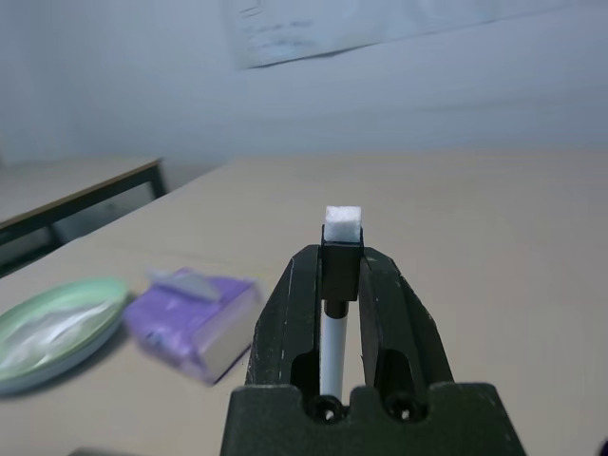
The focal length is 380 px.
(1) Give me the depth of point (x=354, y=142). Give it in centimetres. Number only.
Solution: 144.8
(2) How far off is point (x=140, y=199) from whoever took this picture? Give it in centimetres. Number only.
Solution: 203.9
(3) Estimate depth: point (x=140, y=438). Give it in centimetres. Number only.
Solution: 31.3
